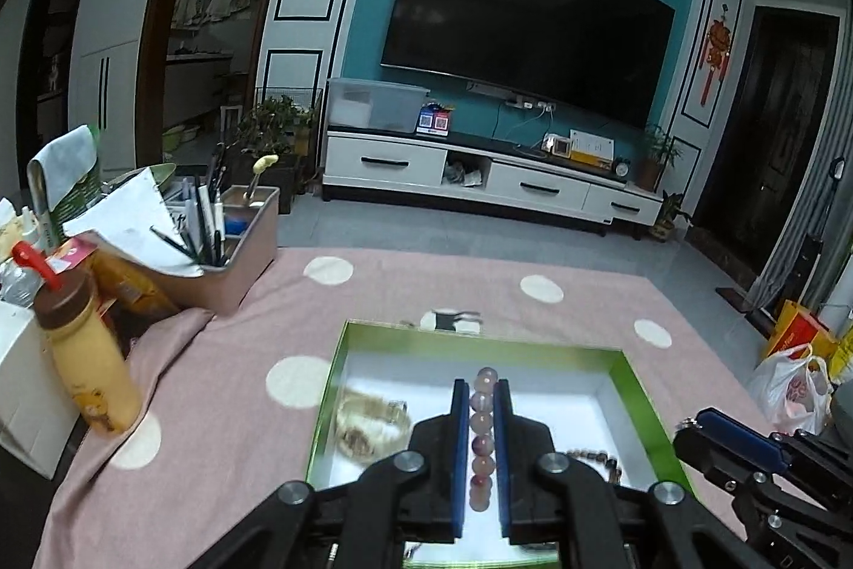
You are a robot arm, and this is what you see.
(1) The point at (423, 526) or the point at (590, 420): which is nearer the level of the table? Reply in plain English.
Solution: It's the point at (590, 420).
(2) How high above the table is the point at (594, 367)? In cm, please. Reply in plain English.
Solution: It's 4.8 cm up.
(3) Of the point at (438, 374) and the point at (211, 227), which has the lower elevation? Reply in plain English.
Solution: It's the point at (438, 374).
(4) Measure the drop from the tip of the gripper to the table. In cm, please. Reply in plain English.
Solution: The tips are 18.2 cm up.
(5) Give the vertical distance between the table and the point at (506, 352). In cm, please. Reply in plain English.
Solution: Its height is 5.9 cm.
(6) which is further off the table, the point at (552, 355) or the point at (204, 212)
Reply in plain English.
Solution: The point at (204, 212) is higher.
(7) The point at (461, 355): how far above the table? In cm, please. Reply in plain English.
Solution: It's 4.9 cm up.
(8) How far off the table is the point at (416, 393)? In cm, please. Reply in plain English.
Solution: It's 0.0 cm up.
